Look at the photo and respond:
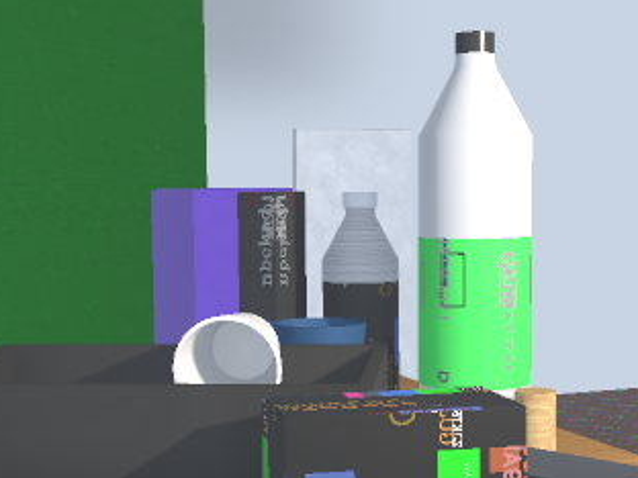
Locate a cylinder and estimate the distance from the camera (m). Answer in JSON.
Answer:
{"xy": [540, 415], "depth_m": 0.867}

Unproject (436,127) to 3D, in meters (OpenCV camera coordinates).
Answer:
(0.089, -0.084, 0.917)

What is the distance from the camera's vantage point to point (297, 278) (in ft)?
3.460

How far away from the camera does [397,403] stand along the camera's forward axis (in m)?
0.673

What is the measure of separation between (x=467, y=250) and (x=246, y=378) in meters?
0.191

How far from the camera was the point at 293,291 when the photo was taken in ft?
3.444

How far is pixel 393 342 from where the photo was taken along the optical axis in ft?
3.403

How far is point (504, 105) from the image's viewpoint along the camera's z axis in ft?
3.004

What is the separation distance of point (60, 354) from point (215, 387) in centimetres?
24.8

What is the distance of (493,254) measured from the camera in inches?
35.56

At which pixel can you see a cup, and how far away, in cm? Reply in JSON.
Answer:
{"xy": [230, 352], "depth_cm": 88.3}

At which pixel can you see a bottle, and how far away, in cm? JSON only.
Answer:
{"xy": [475, 229], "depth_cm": 90.2}

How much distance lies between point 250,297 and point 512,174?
26.5cm

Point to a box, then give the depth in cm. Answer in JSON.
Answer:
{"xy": [393, 466], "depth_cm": 64.7}

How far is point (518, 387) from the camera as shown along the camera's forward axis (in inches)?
36.12

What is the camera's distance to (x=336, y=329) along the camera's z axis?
94.9cm

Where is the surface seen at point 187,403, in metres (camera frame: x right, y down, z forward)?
(-0.080, 0.100, 0.728)
